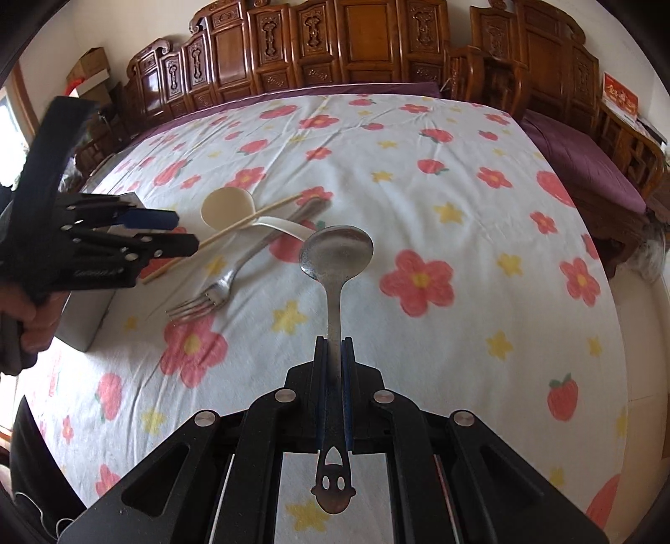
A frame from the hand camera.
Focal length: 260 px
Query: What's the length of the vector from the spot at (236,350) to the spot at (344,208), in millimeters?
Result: 156
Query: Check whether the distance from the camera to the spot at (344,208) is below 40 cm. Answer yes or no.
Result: Yes.
